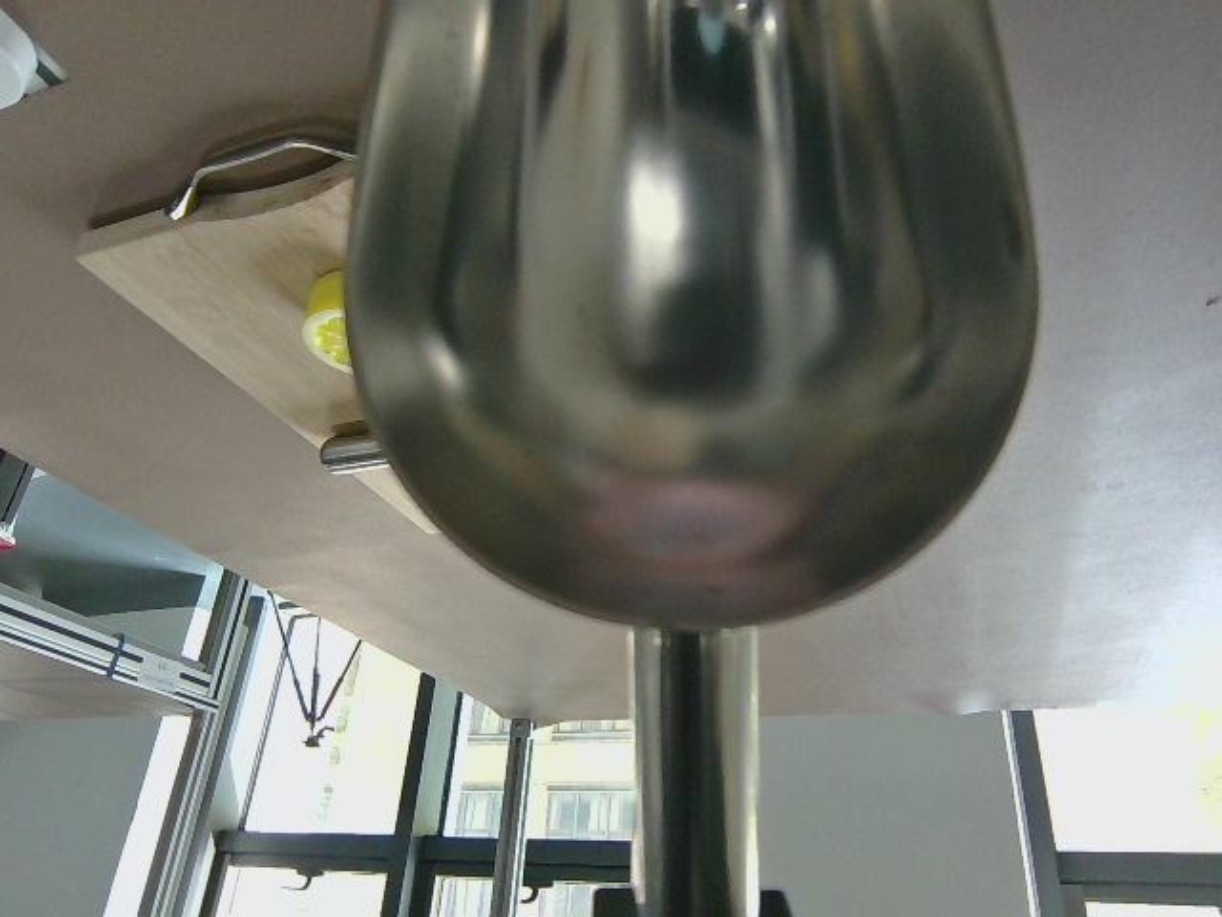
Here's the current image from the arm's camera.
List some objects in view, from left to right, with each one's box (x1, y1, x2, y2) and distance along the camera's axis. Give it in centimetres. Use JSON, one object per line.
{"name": "white plastic object", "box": [0, 10, 38, 109], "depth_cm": 33.1}
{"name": "wooden cutting board", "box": [78, 162, 435, 533], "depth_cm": 42.5}
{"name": "yellow lemon", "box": [302, 269, 351, 373], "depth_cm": 42.4}

